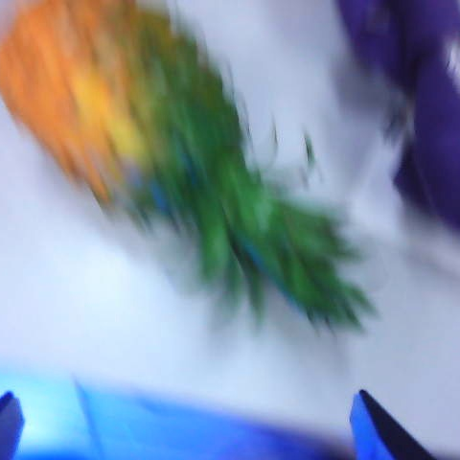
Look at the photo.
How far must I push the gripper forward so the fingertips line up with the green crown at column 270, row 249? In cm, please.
Approx. 10.8 centimetres.

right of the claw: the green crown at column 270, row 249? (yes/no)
Yes.

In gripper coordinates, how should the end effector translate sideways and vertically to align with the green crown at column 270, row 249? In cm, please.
2.7 centimetres to the right, 3.4 centimetres down.

